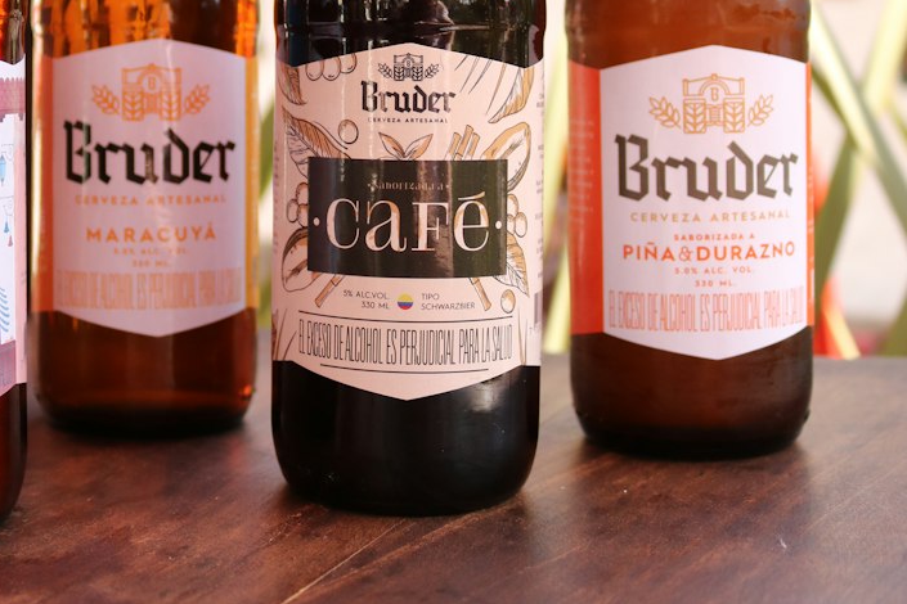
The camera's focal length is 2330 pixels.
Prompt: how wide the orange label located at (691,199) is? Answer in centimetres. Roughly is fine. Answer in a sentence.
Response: A gripper closing on the orange label located at (691,199) needs an opening of about 8 cm.

